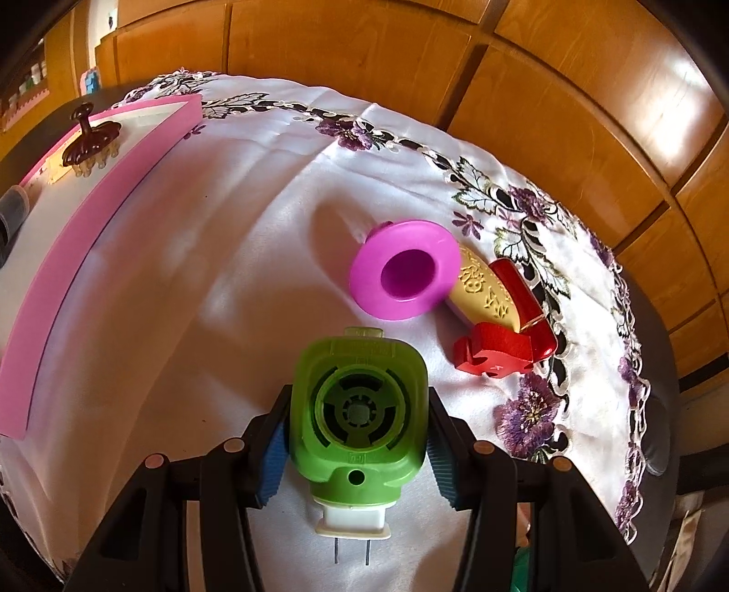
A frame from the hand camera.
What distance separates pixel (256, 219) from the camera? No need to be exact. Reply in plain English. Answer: Pixel (256, 219) appears at a camera distance of 0.15 metres.
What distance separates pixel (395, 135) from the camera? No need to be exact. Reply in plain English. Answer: Pixel (395, 135) appears at a camera distance of 0.24 metres.
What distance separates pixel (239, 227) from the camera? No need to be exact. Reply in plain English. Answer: Pixel (239, 227) appears at a camera distance of 0.15 metres.
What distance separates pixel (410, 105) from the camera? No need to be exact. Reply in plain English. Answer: Pixel (410, 105) appears at a camera distance of 0.31 metres.
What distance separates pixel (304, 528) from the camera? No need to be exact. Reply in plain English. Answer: Pixel (304, 528) appears at a camera distance of 0.09 metres.
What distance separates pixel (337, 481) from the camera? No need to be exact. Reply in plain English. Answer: Pixel (337, 481) appears at a camera distance of 0.08 metres.
